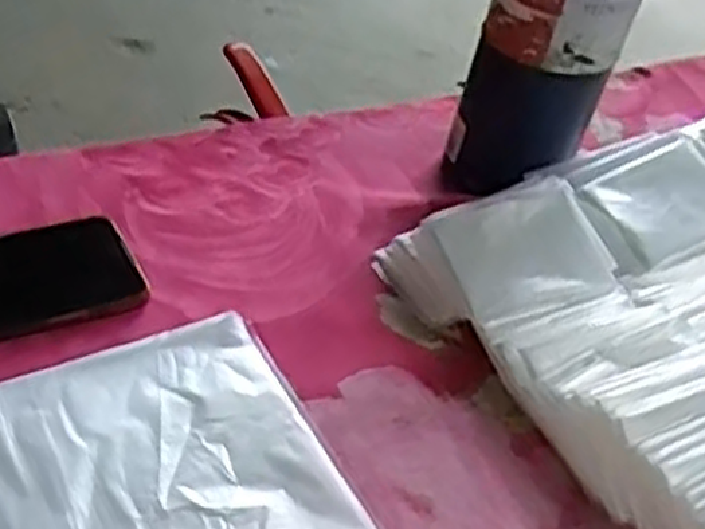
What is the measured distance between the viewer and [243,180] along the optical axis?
0.633 m

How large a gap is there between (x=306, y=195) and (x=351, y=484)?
21.4 centimetres

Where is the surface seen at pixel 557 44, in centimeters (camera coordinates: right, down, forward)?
(10.8, -11.8, 58.3)

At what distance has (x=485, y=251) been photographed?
0.555 m

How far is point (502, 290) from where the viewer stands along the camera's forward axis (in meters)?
0.549

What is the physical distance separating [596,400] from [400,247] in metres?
0.148

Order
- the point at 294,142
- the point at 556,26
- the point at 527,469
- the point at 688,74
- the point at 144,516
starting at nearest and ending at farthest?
the point at 144,516 < the point at 527,469 < the point at 556,26 < the point at 294,142 < the point at 688,74

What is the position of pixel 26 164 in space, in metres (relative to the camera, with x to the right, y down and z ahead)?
(-0.203, -0.063, 0.605)

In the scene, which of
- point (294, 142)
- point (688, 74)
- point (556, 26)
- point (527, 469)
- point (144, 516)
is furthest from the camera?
point (688, 74)

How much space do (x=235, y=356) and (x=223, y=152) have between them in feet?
0.613

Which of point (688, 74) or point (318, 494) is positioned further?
point (688, 74)

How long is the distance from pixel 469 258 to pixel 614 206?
0.100m

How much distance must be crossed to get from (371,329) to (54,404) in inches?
7.05

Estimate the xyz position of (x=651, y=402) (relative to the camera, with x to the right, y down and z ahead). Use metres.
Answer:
(0.132, 0.063, 0.487)

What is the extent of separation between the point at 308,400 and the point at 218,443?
58 mm

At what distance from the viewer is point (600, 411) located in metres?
0.482

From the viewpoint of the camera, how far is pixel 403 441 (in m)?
0.501

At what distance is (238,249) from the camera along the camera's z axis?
0.583 metres

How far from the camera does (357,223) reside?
610 mm

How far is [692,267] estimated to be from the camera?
22.98 inches

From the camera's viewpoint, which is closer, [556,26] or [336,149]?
[556,26]

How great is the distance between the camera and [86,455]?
0.442 m
